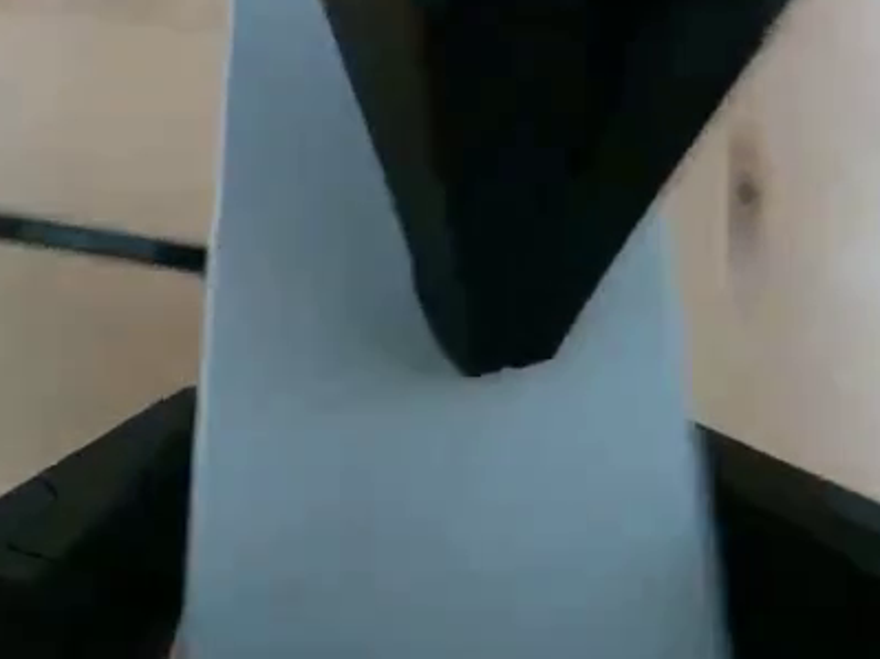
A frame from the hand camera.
Q: whats the distance to the pale duct at 406,497 from the gripper fingers
Use cm. Roughly is fine. Leave out the unit.
A: 4
